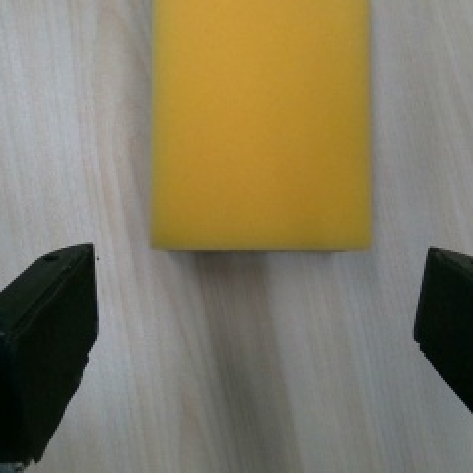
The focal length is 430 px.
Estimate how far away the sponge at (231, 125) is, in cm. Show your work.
True size ≈ 6.6 cm
Opposite edges: (152, 125), (367, 125)
Size in the image = 367 - 152 = 215 px
Distance from the camera = focal length × true size / size in the image = 430 × 6.6 / 215 = 13.2 cm
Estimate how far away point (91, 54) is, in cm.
16.5
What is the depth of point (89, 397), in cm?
16.1
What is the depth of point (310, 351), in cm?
16.4
